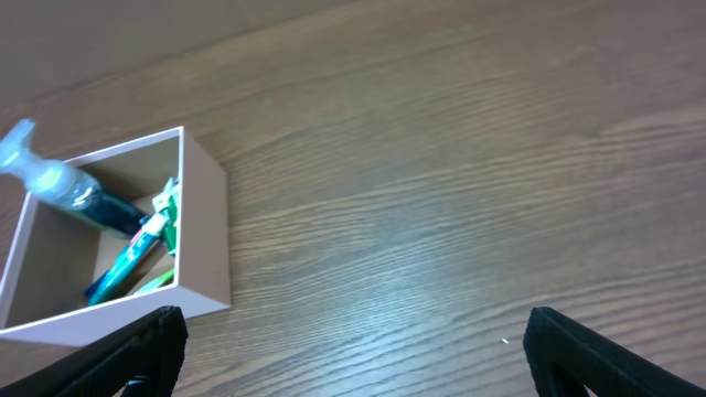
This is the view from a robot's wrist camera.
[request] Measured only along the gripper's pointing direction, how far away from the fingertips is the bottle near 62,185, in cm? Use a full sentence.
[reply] Counting only the direction the gripper points, the bottle near 62,185 is ahead of the jaw tips by 26.7cm.
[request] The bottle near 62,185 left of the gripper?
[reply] yes
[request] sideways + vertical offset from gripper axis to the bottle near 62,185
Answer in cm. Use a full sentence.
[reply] To center the bottle near 62,185 on the tool axis, the gripper moves 30.2cm left and 7.2cm down.
